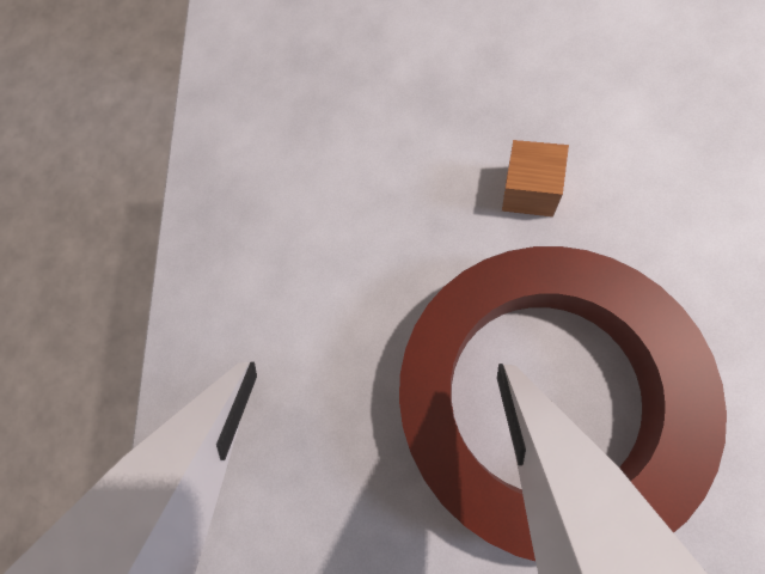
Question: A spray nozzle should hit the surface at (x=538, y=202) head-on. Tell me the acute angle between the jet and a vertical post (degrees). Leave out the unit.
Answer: 90

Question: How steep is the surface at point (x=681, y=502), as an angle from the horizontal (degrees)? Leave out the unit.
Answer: 0

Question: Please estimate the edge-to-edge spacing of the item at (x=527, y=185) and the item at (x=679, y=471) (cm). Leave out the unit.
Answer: 2

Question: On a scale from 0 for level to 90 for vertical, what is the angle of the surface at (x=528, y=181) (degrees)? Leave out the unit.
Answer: 0

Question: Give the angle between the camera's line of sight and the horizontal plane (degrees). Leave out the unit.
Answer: 72

